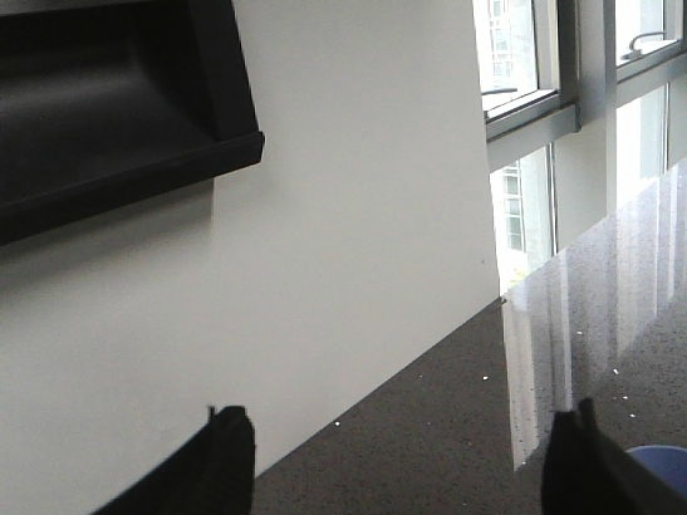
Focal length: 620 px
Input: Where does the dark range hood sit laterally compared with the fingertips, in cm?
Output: 17.4 cm to the left
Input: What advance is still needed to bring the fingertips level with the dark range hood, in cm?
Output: ~32.4 cm
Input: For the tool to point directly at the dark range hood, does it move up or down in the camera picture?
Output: up
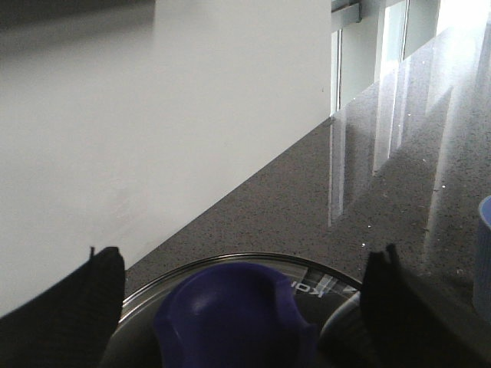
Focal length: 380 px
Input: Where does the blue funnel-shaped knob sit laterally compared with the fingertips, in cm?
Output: 0.4 cm to the left
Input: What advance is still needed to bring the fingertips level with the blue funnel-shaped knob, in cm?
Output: ~2.0 cm
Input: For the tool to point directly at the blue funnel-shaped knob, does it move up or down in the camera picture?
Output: down
